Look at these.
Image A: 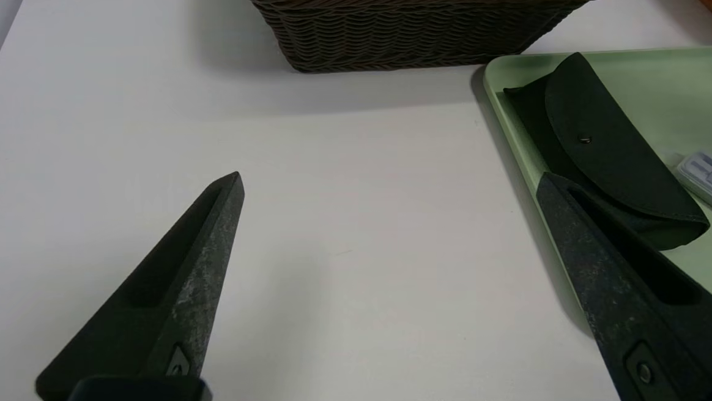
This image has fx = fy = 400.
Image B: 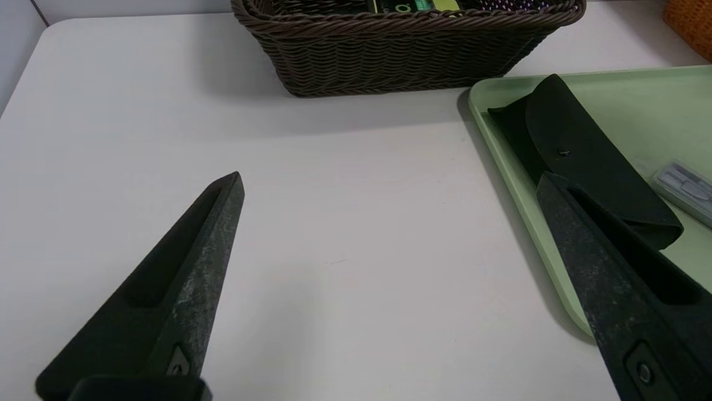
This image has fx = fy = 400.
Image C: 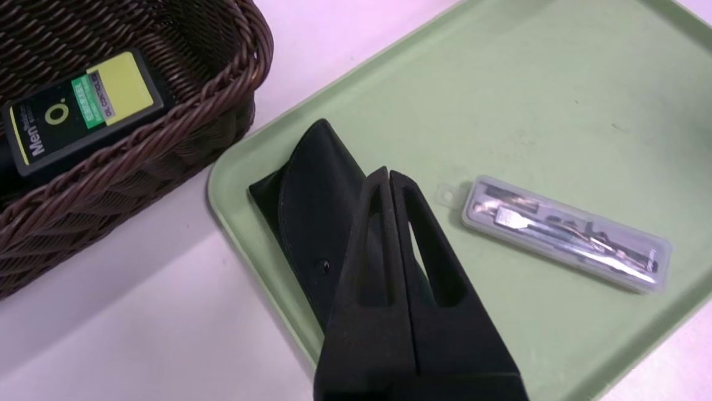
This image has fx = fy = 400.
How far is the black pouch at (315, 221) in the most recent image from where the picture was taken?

9.5 in

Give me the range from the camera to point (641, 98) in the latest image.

11.5 in

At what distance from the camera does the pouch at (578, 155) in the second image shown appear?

12.3 in

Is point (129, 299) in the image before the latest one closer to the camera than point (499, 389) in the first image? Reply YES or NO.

YES

